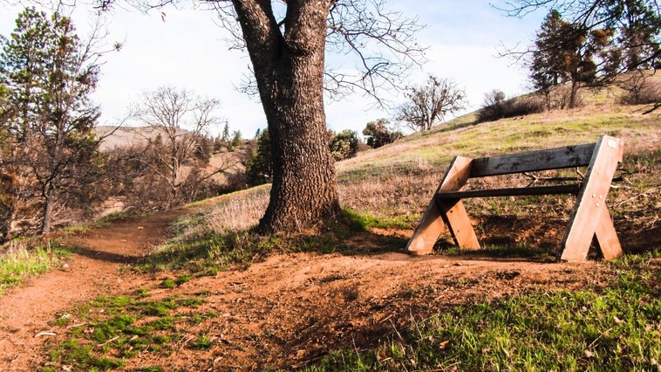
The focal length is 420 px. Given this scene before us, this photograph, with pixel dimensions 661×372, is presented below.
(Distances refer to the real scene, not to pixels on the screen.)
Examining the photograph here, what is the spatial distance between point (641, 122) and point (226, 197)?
2101cm

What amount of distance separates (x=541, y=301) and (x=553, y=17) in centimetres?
653

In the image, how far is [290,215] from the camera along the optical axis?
254 inches

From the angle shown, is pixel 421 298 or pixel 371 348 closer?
pixel 371 348

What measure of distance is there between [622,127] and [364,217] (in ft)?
56.0

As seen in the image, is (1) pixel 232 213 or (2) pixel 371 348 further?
(1) pixel 232 213

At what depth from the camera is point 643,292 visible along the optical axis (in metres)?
2.78

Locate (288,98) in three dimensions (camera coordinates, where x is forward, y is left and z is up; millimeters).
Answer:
(6491, 660, 1370)

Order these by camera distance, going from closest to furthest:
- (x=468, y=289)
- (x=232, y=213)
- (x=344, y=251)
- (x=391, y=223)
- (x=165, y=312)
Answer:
(x=468, y=289) < (x=165, y=312) < (x=344, y=251) < (x=391, y=223) < (x=232, y=213)

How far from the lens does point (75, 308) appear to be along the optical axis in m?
4.94

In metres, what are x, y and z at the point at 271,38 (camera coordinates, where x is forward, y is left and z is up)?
(6.73, 0.95, 2.38)

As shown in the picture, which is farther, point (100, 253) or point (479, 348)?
point (100, 253)

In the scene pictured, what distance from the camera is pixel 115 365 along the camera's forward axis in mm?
3554

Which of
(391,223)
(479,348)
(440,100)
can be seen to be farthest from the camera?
(440,100)

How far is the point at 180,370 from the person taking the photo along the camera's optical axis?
337 cm

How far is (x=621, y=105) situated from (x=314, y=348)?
1272 inches

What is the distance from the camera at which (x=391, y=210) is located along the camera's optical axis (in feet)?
27.0

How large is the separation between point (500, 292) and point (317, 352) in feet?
4.75

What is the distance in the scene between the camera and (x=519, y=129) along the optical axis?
76.0ft

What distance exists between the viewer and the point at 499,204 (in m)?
7.40

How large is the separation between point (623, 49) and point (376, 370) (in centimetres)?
621

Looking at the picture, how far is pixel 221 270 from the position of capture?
590cm

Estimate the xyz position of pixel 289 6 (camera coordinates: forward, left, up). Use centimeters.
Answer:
(685, 67, 296)
